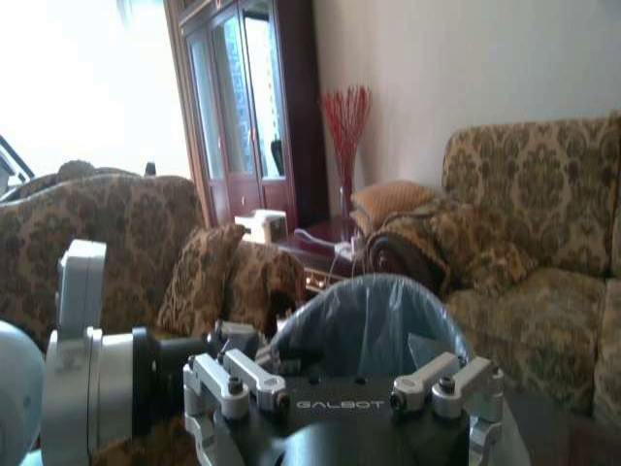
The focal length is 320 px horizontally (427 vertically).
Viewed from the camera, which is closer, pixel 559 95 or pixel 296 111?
pixel 559 95

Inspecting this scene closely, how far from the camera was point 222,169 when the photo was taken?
340.0cm

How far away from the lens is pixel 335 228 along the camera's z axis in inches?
95.20

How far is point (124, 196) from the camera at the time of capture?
1.537 m

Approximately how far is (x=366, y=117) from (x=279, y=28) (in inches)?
33.55

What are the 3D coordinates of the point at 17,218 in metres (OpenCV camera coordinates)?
(-1.173, -0.055, 1.238)

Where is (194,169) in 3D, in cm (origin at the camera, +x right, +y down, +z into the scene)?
(-139.9, -59.8, 367.2)

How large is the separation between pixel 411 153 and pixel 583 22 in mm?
1047

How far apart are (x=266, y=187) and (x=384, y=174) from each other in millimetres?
1087

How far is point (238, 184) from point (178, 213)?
5.096ft

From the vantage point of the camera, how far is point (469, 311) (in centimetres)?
129.0

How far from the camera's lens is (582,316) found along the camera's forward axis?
1156mm

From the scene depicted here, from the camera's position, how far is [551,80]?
1724 millimetres

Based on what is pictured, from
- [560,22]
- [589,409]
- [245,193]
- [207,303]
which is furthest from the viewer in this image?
[245,193]

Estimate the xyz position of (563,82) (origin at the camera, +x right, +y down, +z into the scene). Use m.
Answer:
(1.341, -0.629, 1.693)

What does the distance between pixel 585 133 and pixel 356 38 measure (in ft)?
5.318

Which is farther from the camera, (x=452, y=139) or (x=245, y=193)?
(x=245, y=193)

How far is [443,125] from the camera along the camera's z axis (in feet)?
7.084

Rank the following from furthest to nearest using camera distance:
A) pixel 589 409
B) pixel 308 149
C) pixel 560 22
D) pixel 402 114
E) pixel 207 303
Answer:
1. pixel 308 149
2. pixel 402 114
3. pixel 560 22
4. pixel 207 303
5. pixel 589 409

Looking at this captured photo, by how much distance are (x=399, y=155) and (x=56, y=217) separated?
2.105 m

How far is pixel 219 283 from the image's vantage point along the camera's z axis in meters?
1.398

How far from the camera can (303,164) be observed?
2741mm

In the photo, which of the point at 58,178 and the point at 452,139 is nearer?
the point at 58,178
